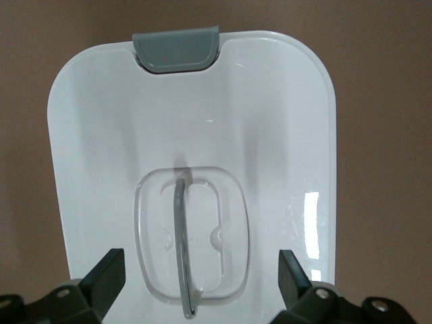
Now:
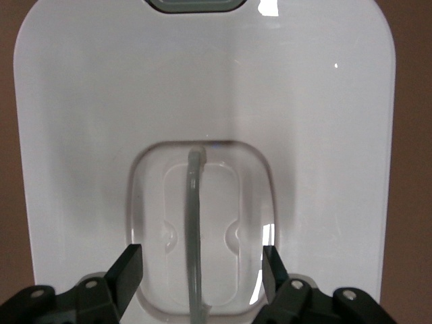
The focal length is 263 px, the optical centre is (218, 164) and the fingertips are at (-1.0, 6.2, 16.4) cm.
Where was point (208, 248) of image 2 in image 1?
[196, 248]
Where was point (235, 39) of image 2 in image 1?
[209, 91]
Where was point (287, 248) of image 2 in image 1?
[258, 246]
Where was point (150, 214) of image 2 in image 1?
[152, 223]
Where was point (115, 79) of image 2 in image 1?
[120, 125]
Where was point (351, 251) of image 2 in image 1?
[307, 247]
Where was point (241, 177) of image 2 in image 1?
[220, 194]
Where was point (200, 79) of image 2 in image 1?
[184, 122]
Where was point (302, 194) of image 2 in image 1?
[267, 205]
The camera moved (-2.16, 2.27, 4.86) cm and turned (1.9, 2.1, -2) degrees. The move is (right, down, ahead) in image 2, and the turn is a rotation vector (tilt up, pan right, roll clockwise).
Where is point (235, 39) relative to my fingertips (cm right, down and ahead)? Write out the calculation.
Match in image 1: (209, 91)
Lens distortion: small
Without the rotation = (209, 91) rotated by (-1.9, -2.1, 2) degrees = (202, 100)
Disparity in y = 100 - 39 = 61 px
Pixels from centre = 100 - 164 = -64 px
Depth = (focal length × move down - pixels from centre × move ahead) / disparity = (263 × 2.27 - (-64) × 4.86) / 61 = (597.01 - (-311.04)) / 61 = 908.05 / 61 = 14.9 cm
Right of the camera = (x - centre x) × depth / focal length = (235 - 218) × 14.9 / 263 = 1.0 cm
Down from the camera = (y - centre y) × depth / focal length = (39 - 164) × 14.9 / 263 = -7.1 cm
From the fingertips = (right, down, depth) - fingertips = (1.0, -7.1, 14.9) - (-1.0, 6.2, 16.4) = (2.0, -13.3, -1.5) cm
Between the fingers? no
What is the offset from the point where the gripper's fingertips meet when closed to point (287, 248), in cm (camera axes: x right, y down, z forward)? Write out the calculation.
Match in image 1: (258, 246)
Lens distortion: small
Without the rotation = (258, 246) rotated by (-1.9, -2.1, 2) degrees = (246, 256)
Disparity in x = 246 - 287 = -41 px
Pixels from centre = 246 - 218 = 28 px
Depth = (focal length × move right - pixels from centre × move ahead) / disparity = (263 × (-2.16) - 28 × 4.86) / (-41) = (-568.08 - 136.08) / (-41) = -704.16 / (-41) = 17.2 cm
Right of the camera = (x - centre x) × depth / focal length = (287 - 218) × 17.2 / 263 = 4.5 cm
Down from the camera = (y - centre y) × depth / focal length = (248 - 164) × 17.2 / 263 = 5.5 cm
From the fingertips = (right, down, depth) - fingertips = (4.5, 5.5, 17.2) - (-1.0, 6.2, 16.4) = (5.5, -0.7, 0.8) cm
Between the fingers? no
